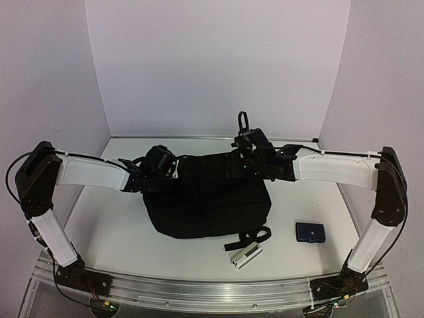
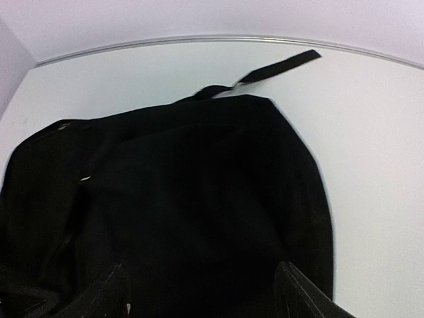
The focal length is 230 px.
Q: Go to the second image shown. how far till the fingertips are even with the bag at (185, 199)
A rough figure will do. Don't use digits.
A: twelve centimetres
